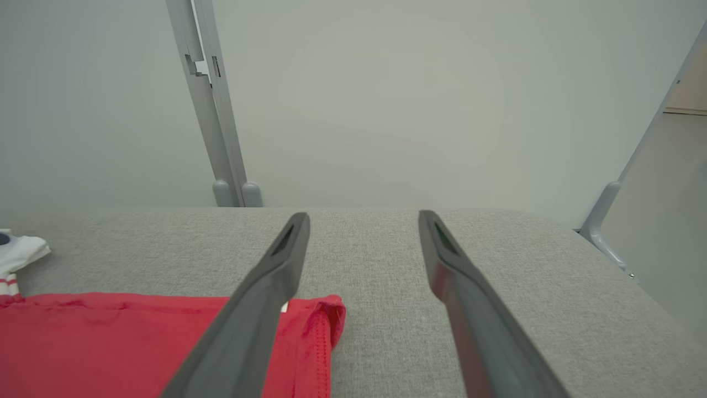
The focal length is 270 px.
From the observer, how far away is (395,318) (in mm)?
207

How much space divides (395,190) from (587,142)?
459 mm

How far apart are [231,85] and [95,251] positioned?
0.381 metres

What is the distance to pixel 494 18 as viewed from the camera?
479 millimetres

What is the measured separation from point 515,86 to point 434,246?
600 millimetres

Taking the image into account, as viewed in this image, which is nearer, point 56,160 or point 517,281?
point 517,281

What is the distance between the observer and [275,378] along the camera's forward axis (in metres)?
0.164

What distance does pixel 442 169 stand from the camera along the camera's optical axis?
2.102ft

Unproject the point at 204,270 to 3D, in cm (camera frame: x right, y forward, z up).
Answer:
(-13.1, 23.8, -6.4)

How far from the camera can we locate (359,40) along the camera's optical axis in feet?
1.611

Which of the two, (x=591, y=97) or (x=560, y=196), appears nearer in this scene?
(x=591, y=97)

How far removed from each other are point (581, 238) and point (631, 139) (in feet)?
1.672

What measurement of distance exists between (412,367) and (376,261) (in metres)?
0.098

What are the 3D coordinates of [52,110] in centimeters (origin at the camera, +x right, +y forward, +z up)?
(-62.7, 53.3, 18.2)

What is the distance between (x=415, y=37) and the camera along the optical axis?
19.36 inches

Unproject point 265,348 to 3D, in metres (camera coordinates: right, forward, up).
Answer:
(-0.022, 0.069, -0.039)

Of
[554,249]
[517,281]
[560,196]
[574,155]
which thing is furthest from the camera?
[560,196]

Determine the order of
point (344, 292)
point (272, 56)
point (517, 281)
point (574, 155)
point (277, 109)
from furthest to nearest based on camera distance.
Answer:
point (574, 155), point (277, 109), point (272, 56), point (517, 281), point (344, 292)

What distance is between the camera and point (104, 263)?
0.240 meters

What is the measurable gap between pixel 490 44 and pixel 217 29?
0.498 meters

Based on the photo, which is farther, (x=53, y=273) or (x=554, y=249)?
(x=554, y=249)

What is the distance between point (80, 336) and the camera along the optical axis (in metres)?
0.176

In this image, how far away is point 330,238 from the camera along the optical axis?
289 mm
